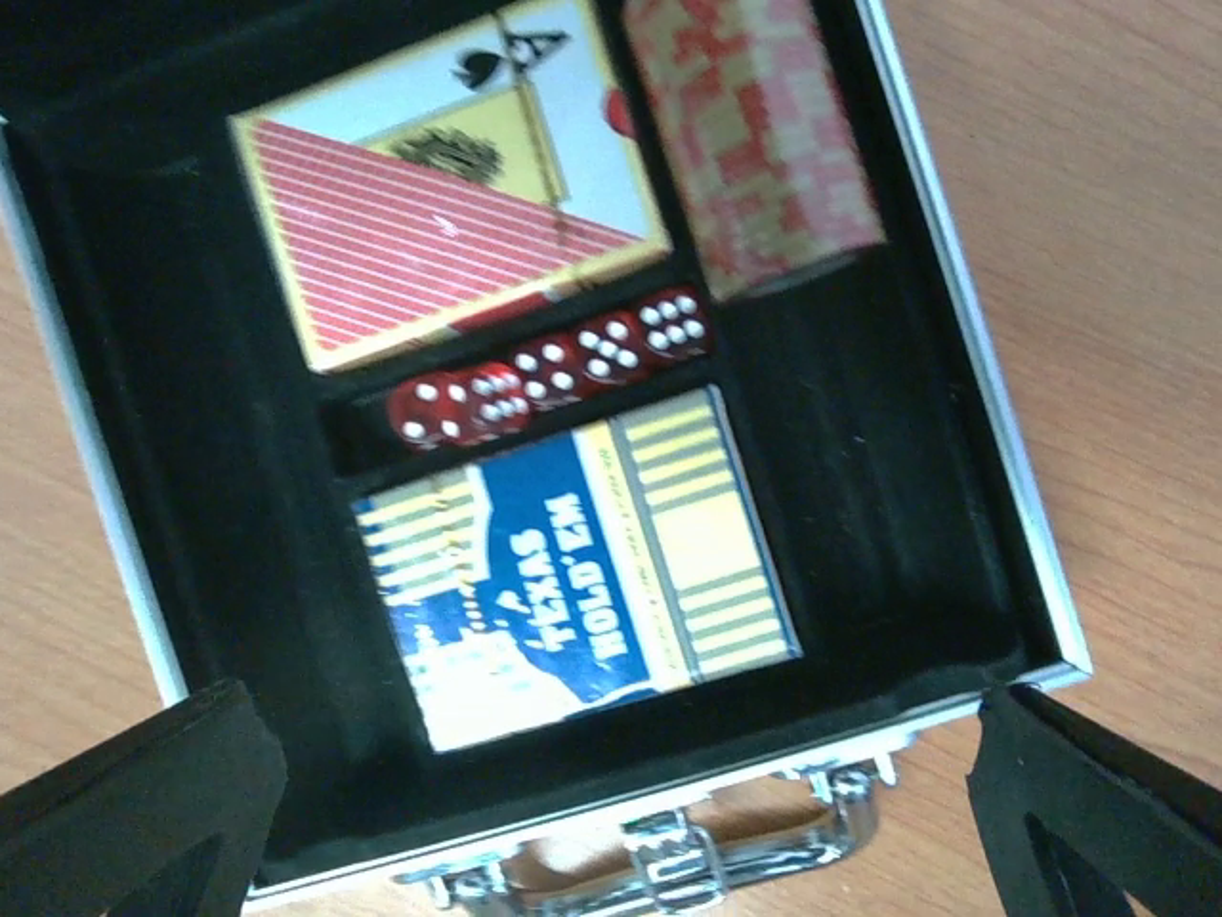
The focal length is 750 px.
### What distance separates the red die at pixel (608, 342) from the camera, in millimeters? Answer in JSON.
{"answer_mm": 176}

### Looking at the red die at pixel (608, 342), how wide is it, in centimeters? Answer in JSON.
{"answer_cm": 1.5}

